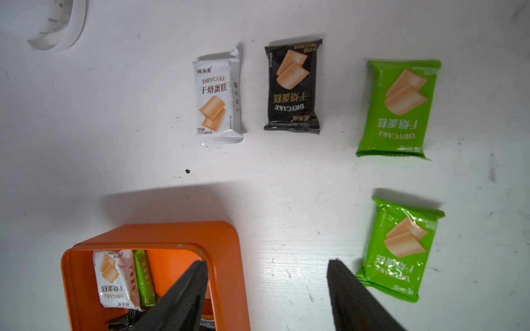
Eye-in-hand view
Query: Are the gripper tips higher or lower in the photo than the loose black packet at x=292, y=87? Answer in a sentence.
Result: The gripper tips are lower in the photo.
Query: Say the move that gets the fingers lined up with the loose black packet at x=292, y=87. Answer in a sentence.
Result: Slide 2.4 cm right and 7.0 cm up.
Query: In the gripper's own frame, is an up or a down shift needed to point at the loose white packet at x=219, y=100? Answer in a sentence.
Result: The gripper should go up.
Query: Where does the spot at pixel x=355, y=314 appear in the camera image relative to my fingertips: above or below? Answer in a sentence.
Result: The spot at pixel x=355, y=314 appears below the fingertips in the camera image.
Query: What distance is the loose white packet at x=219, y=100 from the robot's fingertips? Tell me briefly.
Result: roughly 15.3 cm
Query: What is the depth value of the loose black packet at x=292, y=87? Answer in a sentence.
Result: It's roughly 17.1 cm from the lens.
